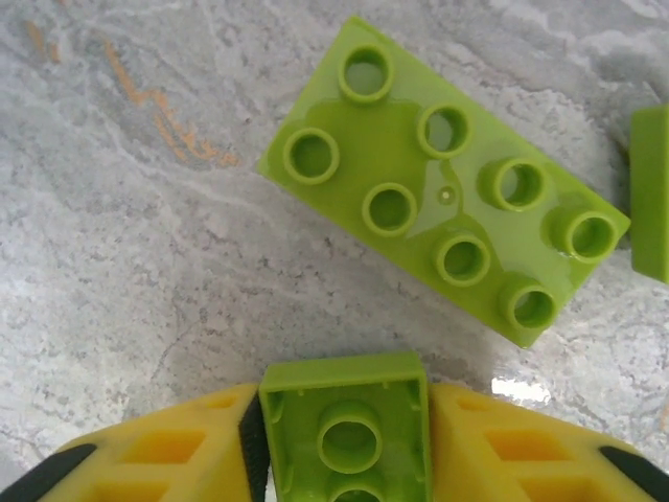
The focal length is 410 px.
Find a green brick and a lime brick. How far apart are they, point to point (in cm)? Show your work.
Green brick: pixel (382, 145), depth ≈ 7.3 cm
Lime brick: pixel (649, 143), depth ≈ 7.4 cm
Difference across the image ≈ 4.9 cm
Depth difference = 7.4 − 7.3 = 0.1 cm
Total distance = √(difference across the image² + depth difference²) = √(4.9² + 0.1²) = 4.9 cm
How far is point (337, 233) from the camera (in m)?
0.09
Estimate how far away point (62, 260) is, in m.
0.09
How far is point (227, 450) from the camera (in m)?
0.06
